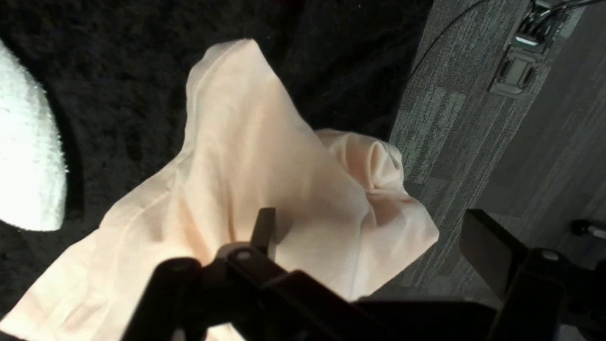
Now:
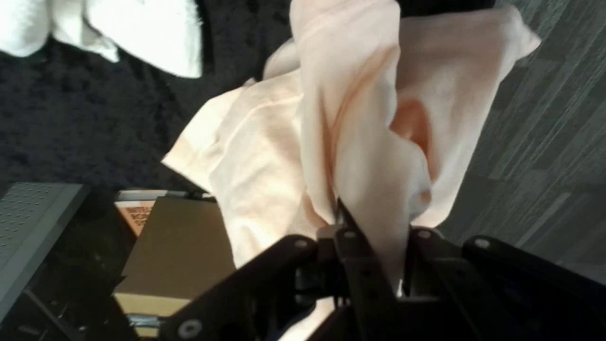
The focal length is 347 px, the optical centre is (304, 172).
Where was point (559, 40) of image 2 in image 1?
[445, 163]
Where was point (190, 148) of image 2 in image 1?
[39, 306]
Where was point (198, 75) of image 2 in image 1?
[55, 227]
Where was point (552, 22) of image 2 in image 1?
[438, 148]
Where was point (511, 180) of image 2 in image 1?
[421, 286]
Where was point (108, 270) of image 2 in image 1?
out of view
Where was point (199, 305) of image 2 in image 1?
on the gripper
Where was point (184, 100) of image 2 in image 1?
[40, 248]
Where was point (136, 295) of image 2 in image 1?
out of view
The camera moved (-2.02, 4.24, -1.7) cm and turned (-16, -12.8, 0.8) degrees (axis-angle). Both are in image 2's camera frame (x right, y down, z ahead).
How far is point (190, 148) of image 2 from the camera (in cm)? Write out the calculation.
Match in image 1: (39, 306)
Lens distortion: small
Corrected for the turn = (39, 306) rotated by (16, 12.8, -0.8) degrees = (158, 196)
Shift in y = 196 − 148 = 48 px
Pixels from centre = 196 − 172 = 24 px
Depth = (focal length × move down − pixels from centre × move ahead) ÷ shift = (347 × 4.24 − 24 × (-1.7)) ÷ 48 = (1471.28 − (-40.8)) ÷ 48 = 1512.08 ÷ 48 = 31.5 cm
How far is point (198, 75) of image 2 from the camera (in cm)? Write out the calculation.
Match in image 1: (55, 227)
Lens distortion: small
Corrected for the turn = (55, 227) rotated by (16, 12.8, -0.8) degrees = (159, 131)
Shift in y = 131 − 75 = 56 px
Pixels from centre = 131 − 172 = -41 px
Depth = (focal length × move down − pixels from centre × move ahead) ÷ shift = (347 × 4.24 − (-41) × (-1.7)) ÷ 56 = (1471.28 − 69.7) ÷ 56 = 1401.58 ÷ 56 = 25.0 cm
